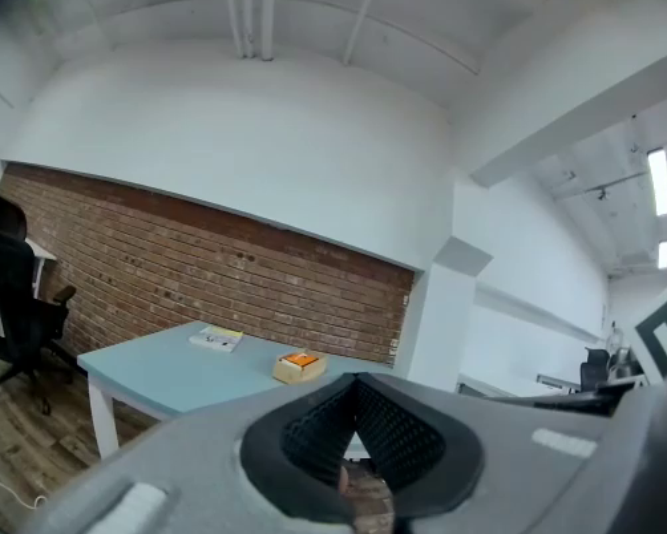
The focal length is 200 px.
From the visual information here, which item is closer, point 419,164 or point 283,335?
point 283,335

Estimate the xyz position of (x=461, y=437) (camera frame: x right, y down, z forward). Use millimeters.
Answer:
(37, 52, 41)

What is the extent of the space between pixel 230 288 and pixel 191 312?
282 mm

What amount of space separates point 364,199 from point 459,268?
79.0cm

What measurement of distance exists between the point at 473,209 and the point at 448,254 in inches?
14.58

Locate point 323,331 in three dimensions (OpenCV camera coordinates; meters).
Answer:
(-0.066, 0.396, 1.201)

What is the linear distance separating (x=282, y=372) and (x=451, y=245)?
1.126m

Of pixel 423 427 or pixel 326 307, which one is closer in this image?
pixel 423 427

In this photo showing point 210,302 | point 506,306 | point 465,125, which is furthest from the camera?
point 506,306

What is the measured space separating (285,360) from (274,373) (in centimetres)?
6.5

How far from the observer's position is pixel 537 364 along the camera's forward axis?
1540mm

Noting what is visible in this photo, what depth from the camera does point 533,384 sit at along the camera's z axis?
137.9 centimetres

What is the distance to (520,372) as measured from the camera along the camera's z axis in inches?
57.70

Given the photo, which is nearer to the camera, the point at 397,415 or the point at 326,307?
the point at 397,415

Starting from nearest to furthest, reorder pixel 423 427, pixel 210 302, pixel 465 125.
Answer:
pixel 423 427 → pixel 210 302 → pixel 465 125

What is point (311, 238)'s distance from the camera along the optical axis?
126.6cm

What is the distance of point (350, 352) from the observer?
1.209m

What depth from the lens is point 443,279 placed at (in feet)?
3.888

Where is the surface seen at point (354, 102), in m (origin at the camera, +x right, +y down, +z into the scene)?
(0.127, -1.280, 1.322)

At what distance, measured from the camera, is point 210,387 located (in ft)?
1.582

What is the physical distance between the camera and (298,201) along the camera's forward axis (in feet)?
3.738

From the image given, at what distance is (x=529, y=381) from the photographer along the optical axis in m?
1.479

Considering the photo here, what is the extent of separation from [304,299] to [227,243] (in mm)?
579
